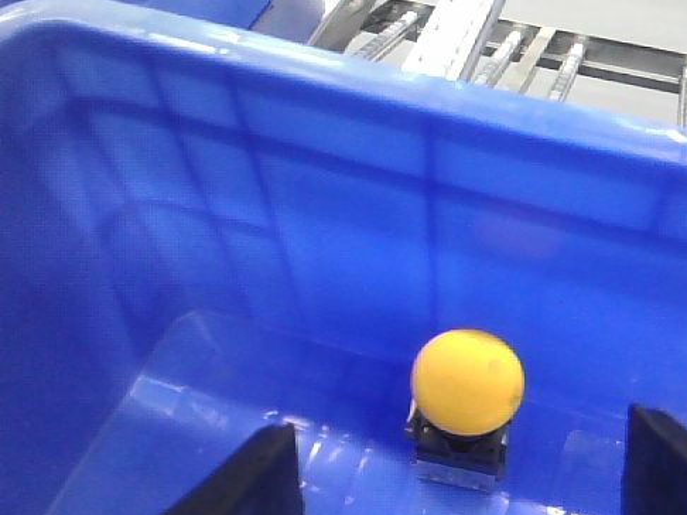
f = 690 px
**Question:** What's the camera's distance to the blue crate near (246, 217), in centimetres?
**Answer:** 26.6

**Question:** The yellow button near (467, 372) within 9 cm of the fingers' ends? Answer yes or no.
**Answer:** No

**Question:** Tell me the sideways distance I'd have to cover to line up with the blue crate near (246, 217). (in centimetres) Positive means left.
**Answer:** +8.1

